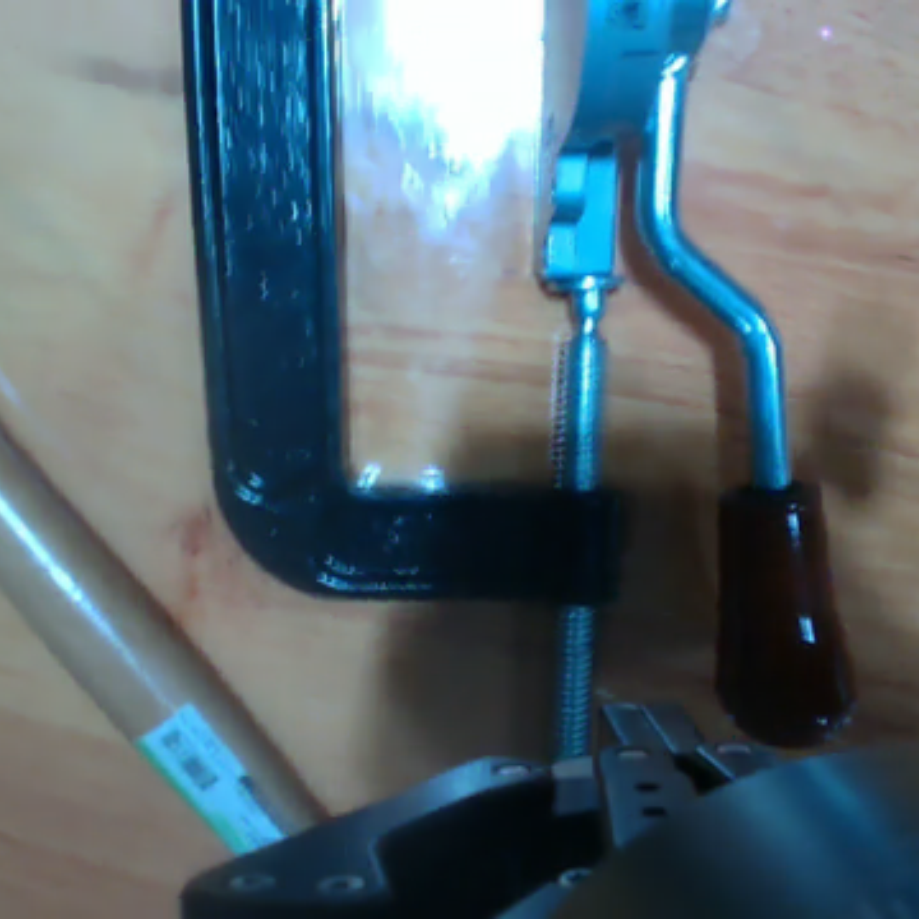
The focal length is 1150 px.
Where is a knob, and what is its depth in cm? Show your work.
Pixel: (782, 647)
Edge pixels: (721, 622), (836, 611)
Apparent size = √((836 − 721)² + (622 − 611)²) = 116 px
True size ≈ 3.3 cm
Distance = focal length × true size ÷ apparent size = 1150 × 3.3 ÷ 116 = 32.7 cm
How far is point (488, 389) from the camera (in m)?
0.386
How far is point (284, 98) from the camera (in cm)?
35.5
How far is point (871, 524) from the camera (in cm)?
39.4
